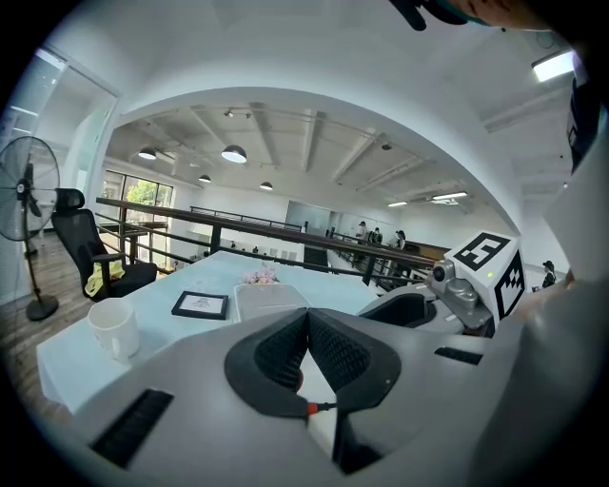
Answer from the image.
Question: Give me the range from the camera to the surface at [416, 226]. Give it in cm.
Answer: 548.3 cm from the camera.

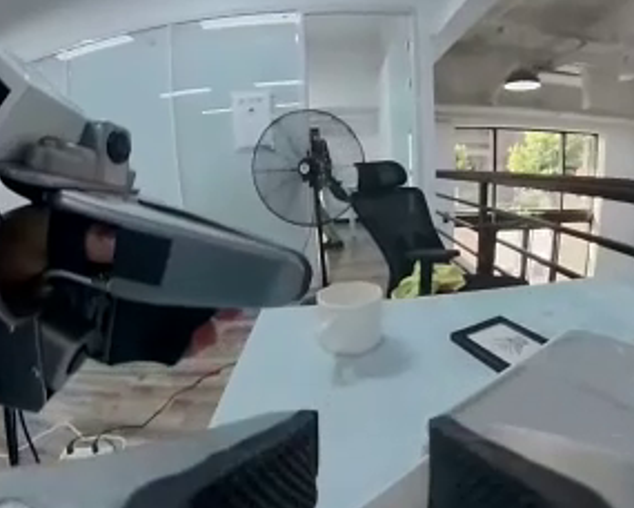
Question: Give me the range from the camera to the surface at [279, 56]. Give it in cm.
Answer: 270.0 cm from the camera.

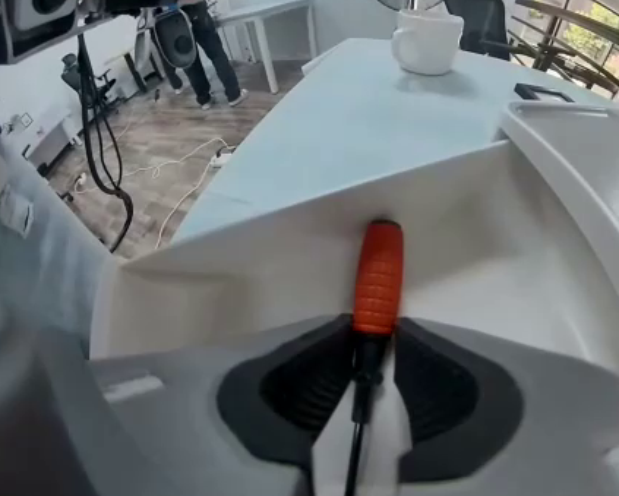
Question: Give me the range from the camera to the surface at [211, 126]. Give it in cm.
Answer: 166.1 cm from the camera.

